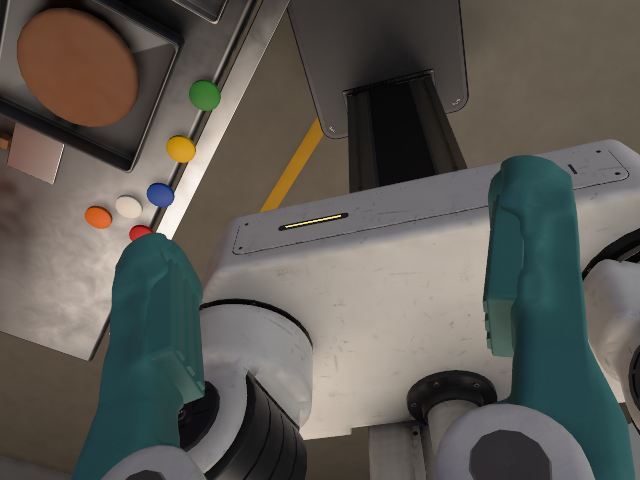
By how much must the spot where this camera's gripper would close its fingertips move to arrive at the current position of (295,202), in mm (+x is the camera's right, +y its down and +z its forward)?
(-93, -135, 1709)

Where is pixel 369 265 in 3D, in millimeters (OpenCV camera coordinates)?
(40, 21, 403)

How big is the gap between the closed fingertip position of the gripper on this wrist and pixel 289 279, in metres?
0.30

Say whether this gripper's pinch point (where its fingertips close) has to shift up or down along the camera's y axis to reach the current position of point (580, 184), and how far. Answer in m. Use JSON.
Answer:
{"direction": "up", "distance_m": 0.039}

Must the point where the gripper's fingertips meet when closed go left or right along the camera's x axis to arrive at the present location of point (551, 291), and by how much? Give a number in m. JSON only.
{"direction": "right", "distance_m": 0.034}

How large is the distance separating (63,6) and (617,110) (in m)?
1.58

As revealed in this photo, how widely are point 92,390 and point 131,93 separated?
232.3 centimetres

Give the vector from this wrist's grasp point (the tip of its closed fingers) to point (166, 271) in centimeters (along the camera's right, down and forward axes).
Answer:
(-3.8, 0.9, -1.0)

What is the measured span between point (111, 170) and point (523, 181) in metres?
0.79

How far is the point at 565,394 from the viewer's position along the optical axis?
67mm

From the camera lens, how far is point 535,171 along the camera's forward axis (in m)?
0.10

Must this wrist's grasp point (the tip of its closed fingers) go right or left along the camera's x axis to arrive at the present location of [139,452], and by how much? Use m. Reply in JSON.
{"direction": "left", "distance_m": 0.031}

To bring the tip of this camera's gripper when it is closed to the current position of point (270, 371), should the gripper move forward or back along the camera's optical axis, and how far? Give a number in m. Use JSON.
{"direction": "forward", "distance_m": 0.267}

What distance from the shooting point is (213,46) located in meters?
0.67

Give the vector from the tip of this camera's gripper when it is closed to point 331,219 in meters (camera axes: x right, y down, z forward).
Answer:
(0.006, -0.015, 0.300)

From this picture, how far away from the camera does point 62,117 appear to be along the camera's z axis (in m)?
0.71

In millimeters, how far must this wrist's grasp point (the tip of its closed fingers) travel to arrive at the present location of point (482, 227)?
280

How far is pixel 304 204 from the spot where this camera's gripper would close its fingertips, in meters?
0.34

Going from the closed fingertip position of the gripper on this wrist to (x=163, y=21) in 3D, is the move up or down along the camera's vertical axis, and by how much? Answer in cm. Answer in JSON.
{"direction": "up", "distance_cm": 28.2}

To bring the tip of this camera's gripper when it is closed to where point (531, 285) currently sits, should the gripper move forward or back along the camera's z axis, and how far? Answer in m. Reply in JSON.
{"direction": "back", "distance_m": 0.041}
